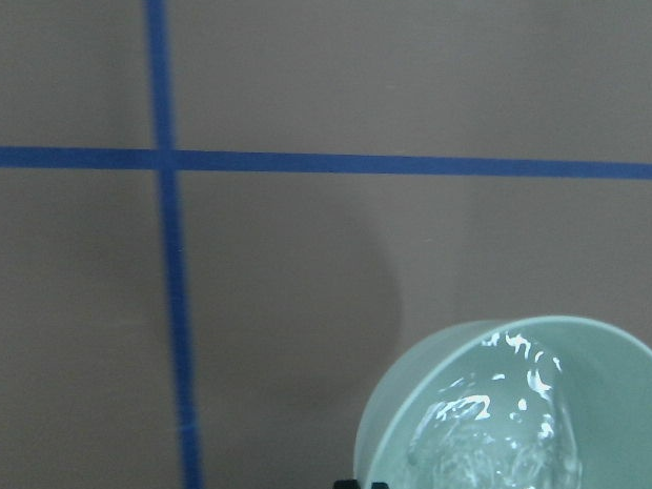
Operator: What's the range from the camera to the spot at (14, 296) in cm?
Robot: 23.0 centimetres
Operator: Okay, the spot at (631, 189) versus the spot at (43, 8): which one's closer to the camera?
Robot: the spot at (43, 8)
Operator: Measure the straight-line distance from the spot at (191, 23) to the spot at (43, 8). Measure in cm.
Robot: 6.8 centimetres
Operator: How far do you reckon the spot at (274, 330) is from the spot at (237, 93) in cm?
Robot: 12.4 centimetres
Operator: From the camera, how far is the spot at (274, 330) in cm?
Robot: 25.6 centimetres
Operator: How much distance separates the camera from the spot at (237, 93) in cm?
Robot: 24.8 centimetres
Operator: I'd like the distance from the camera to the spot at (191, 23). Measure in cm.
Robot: 24.2 centimetres
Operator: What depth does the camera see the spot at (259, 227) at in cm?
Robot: 25.2 centimetres
